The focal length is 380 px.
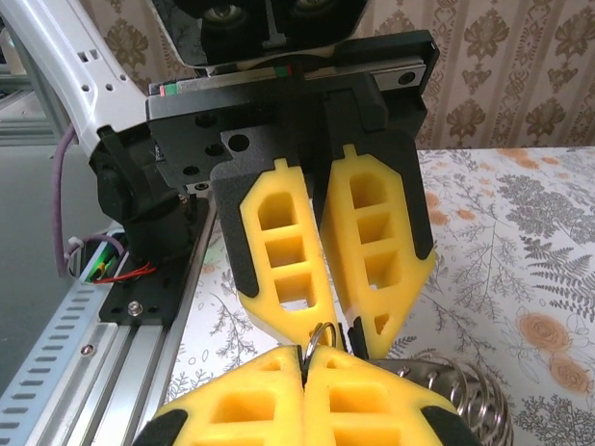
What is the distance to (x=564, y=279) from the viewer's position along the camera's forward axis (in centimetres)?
37.6

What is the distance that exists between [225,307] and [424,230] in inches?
11.10

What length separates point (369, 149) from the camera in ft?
0.366

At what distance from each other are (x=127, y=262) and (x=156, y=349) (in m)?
0.116

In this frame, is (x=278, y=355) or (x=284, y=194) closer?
(x=278, y=355)

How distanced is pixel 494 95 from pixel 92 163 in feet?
2.056

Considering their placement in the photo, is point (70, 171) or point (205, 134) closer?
point (205, 134)

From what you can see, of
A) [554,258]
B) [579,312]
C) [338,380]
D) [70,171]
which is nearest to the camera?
[338,380]

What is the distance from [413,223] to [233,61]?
3.09 inches

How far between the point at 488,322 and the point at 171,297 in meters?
0.296

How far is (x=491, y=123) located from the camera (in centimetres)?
66.9

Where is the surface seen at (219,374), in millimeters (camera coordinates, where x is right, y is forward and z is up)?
(-63, 306, -123)

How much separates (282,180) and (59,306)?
358 millimetres

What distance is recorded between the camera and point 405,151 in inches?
4.44

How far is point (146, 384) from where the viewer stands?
30.4 cm

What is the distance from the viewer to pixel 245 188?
107mm

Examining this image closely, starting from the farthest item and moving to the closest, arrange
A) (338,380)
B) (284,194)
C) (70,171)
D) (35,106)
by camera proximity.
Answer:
(35,106) → (70,171) → (284,194) → (338,380)

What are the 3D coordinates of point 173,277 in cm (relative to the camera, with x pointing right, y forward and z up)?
(-12.6, 38.1, -5.6)

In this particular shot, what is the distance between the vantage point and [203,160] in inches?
5.12

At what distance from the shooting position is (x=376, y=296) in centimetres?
10.8

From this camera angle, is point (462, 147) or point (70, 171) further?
point (462, 147)

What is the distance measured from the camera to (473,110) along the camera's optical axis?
0.654 m

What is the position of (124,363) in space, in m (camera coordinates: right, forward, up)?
(-0.147, 0.318, -0.119)
